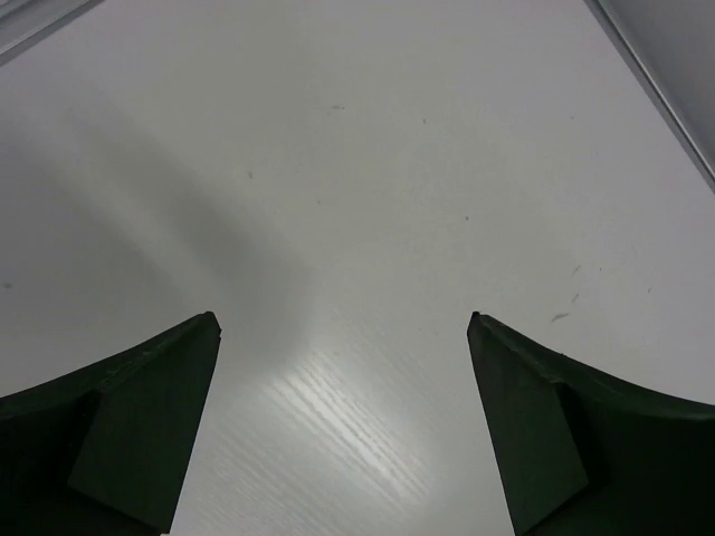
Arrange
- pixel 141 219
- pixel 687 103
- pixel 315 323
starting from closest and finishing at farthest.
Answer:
pixel 141 219 → pixel 315 323 → pixel 687 103

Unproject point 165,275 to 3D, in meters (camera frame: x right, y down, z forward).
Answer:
(-0.107, 0.004, 0.239)

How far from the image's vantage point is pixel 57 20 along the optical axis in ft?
0.76

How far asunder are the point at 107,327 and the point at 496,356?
0.659 ft

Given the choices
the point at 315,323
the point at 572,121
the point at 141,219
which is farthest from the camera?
the point at 572,121

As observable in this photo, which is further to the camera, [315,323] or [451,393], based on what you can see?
[451,393]

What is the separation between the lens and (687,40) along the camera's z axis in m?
0.40

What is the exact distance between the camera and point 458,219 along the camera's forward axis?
1.010ft

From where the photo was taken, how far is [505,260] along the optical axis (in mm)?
320

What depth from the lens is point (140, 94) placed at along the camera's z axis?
9.49 inches

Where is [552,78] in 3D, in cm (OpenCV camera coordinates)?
(15.3, -15.3, 34.9)

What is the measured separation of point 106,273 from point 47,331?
3.9cm

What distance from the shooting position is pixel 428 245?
0.30m

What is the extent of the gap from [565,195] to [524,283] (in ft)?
0.27

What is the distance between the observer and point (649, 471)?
57mm

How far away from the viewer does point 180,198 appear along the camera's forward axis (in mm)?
245

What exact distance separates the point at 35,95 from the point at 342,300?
197 mm

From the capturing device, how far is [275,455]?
0.828ft

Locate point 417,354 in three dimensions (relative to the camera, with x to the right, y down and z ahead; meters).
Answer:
(0.037, 0.057, 0.289)

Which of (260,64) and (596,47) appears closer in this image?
(260,64)

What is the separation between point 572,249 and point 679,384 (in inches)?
6.42

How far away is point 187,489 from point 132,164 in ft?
0.59

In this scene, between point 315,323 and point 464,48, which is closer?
point 315,323
